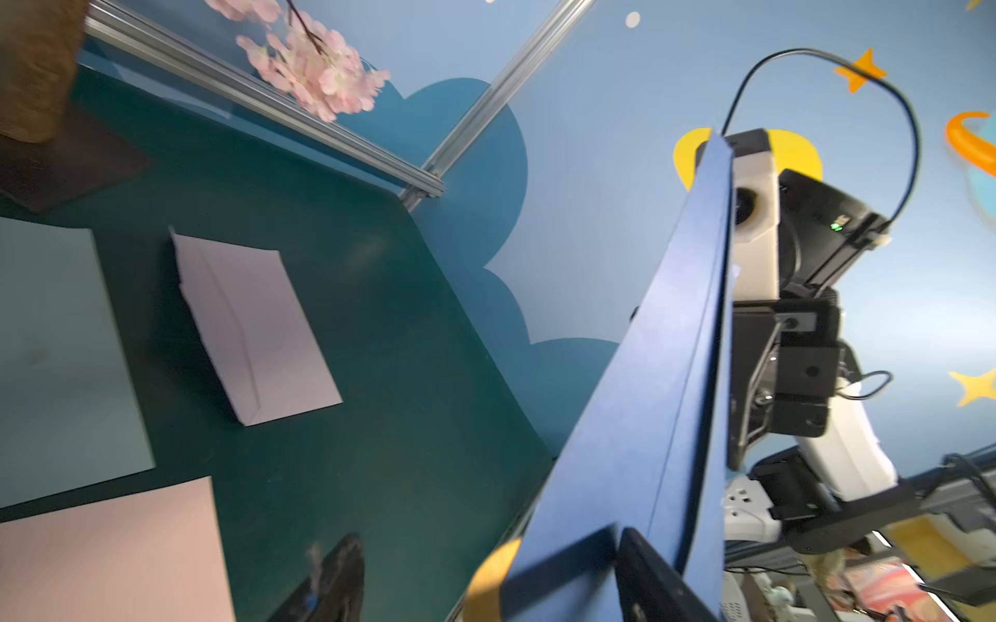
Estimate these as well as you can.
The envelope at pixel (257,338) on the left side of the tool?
yes

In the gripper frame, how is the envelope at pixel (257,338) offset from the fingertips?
left 254 mm, down 83 mm and forward 277 mm

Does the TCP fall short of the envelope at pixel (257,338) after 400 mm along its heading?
no

